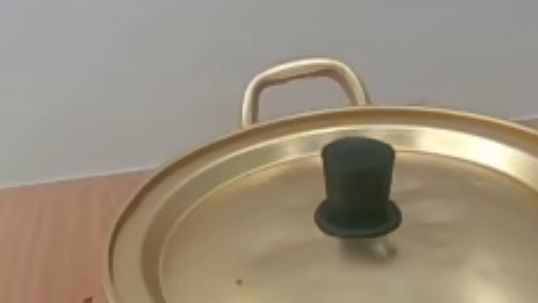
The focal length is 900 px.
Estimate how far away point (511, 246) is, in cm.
27.4
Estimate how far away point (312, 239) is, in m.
0.28
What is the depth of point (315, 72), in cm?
37.3
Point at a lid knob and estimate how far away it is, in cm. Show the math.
Position in the image: (359, 209)
Edges: (357, 137), (357, 237)
Apparent size = 237 - 137 = 100 px
True size ≈ 3.1 cm
Distance = focal length · true size / apparent size = 900 · 3.1 / 100 = 27.9 cm
